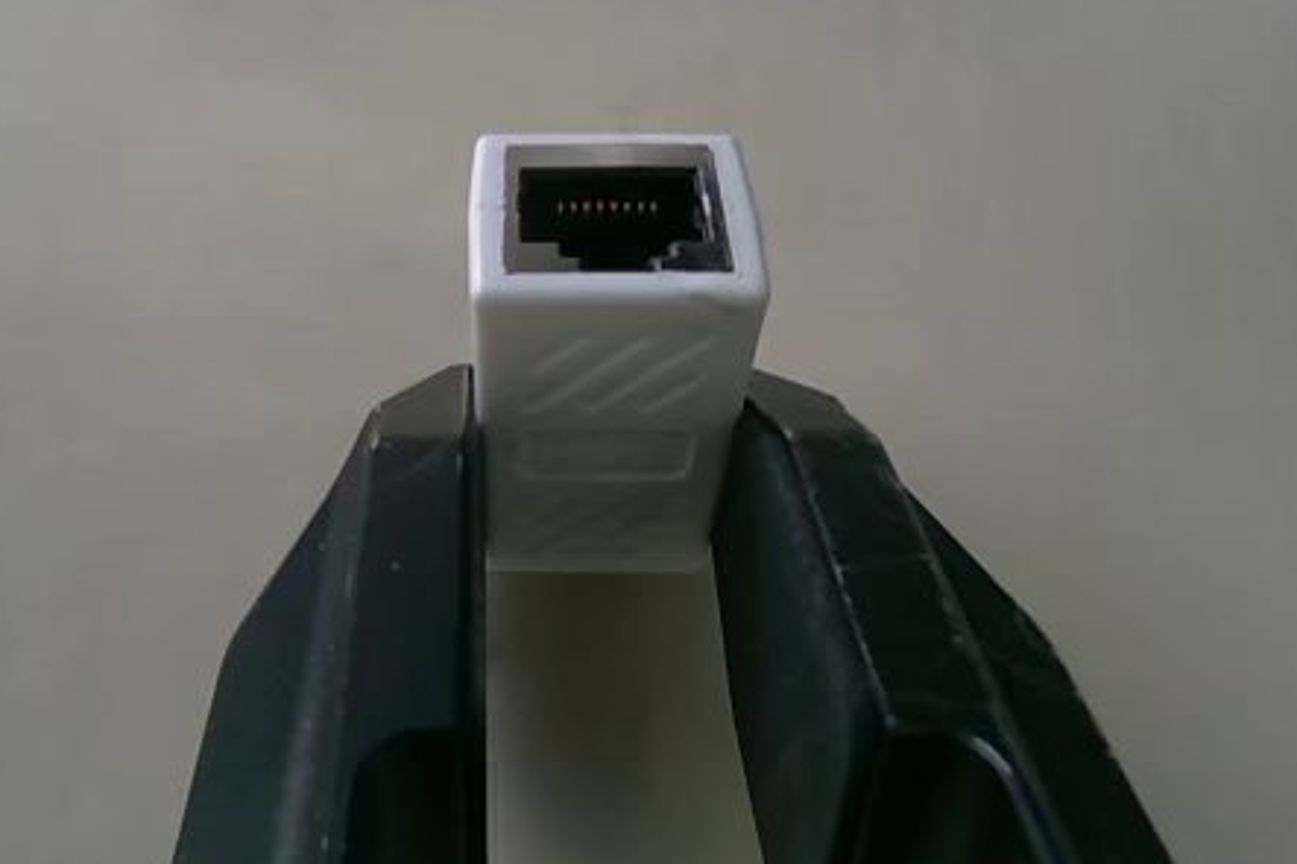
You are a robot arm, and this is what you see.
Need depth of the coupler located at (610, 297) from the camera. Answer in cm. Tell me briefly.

The camera sees the coupler located at (610, 297) at a depth of 7.9 centimetres.

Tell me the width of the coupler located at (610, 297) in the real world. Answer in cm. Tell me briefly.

The width of the coupler located at (610, 297) is 2.0 centimetres.

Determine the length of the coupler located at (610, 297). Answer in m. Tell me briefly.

The span of the coupler located at (610, 297) along its longest direction is 0.036 metres.

